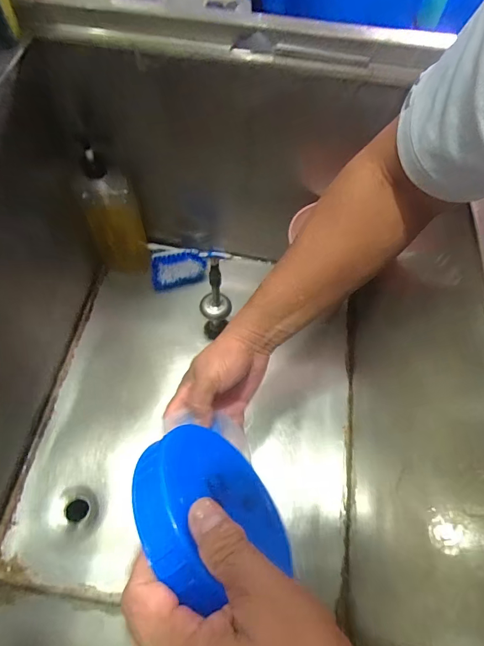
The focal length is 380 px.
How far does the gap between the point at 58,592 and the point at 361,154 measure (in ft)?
2.140

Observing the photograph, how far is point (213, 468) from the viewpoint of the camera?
0.833ft

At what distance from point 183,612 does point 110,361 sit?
1.838 feet

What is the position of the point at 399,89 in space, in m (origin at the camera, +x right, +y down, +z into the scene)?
(0.195, -0.289, 0.467)

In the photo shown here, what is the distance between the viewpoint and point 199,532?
7.37 inches

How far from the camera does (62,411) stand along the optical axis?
633 mm

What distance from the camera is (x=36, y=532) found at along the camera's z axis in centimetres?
54.5

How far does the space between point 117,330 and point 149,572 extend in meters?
0.568

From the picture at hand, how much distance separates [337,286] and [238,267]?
1.448 feet

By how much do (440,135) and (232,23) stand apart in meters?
0.323

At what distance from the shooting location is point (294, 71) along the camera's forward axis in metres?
0.469

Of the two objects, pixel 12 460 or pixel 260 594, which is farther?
pixel 12 460

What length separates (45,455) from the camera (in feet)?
1.960

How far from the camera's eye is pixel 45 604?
1.659 ft

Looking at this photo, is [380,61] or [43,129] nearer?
[380,61]

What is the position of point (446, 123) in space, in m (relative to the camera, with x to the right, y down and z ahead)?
(0.136, -0.133, 0.251)

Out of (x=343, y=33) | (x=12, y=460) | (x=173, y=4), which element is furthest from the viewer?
(x=173, y=4)

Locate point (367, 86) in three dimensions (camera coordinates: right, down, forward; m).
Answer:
(0.153, -0.288, 0.460)

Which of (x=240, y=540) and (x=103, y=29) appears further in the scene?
(x=103, y=29)

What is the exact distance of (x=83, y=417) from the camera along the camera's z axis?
0.635 metres

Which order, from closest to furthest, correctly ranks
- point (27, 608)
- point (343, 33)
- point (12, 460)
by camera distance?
point (343, 33), point (27, 608), point (12, 460)

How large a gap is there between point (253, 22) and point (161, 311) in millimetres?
477

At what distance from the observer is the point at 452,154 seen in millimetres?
257
